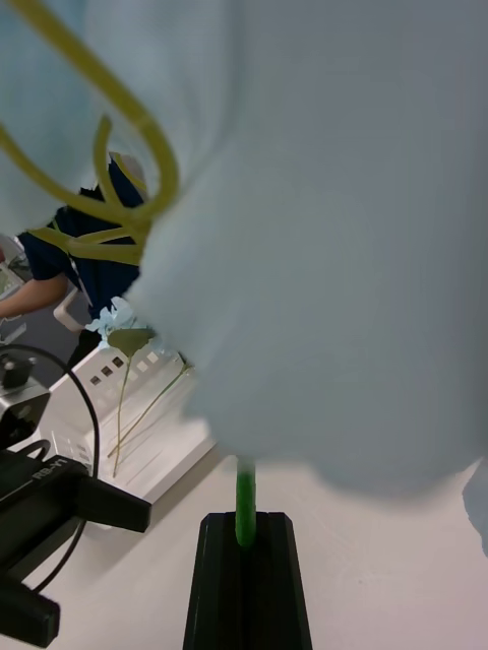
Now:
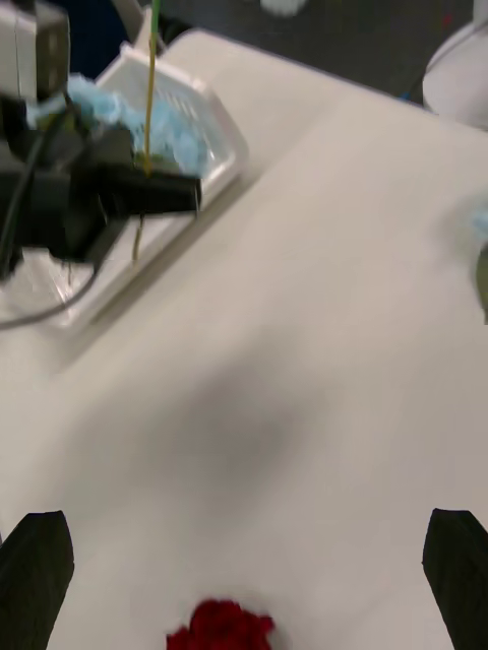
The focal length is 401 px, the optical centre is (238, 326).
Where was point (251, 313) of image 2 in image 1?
[300, 521]
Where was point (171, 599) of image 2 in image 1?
out of view
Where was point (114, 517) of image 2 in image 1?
out of view
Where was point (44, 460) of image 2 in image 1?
out of view
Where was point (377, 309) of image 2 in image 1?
[435, 529]
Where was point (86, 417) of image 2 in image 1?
[117, 636]
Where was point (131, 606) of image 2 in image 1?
out of view
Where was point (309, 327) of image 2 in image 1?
[364, 544]
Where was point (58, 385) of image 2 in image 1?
[89, 588]
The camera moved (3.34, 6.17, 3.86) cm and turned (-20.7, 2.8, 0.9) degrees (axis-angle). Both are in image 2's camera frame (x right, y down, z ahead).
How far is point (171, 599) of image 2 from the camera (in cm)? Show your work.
Match in image 1: out of view, so can't triangulate
Estimated depth ≈ 36.9 cm
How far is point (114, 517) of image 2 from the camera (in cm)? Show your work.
Match in image 1: out of view, so can't triangulate
Estimated depth ≈ 43.3 cm
